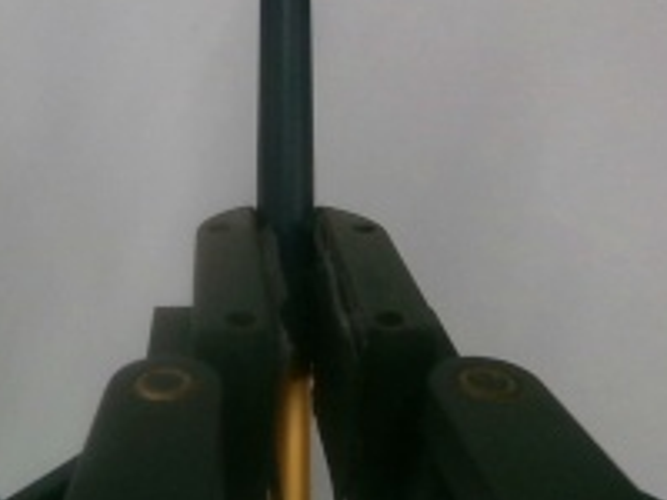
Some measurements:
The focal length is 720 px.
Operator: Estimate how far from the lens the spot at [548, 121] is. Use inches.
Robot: about 7.7 in
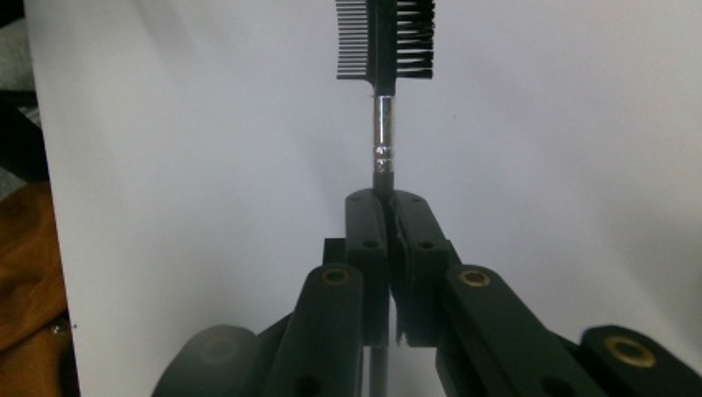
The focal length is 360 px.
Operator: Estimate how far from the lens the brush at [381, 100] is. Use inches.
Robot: about 3.6 in
